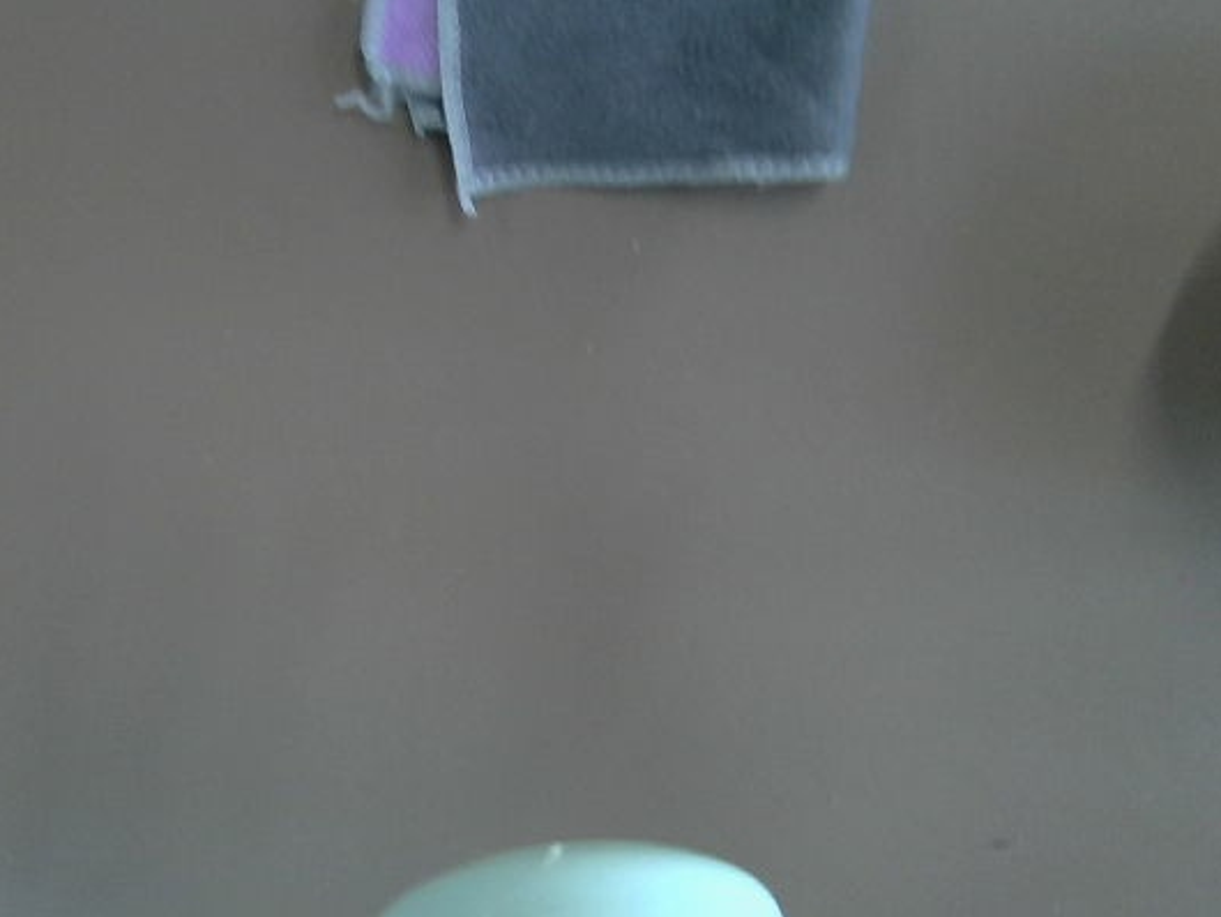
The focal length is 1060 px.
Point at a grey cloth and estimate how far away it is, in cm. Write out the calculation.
Pixel: (630, 44)
Edges: (441, 58), (860, 58)
Size in pixels = 860 − 441 = 419 px
Physical size ≈ 10.8 cm
Depth = focal length × physical size ÷ size in pixels = 1060 × 10.8 ÷ 419 = 27.3 cm
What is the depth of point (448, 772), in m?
0.351
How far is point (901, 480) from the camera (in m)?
0.309
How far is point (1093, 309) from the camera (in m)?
0.291
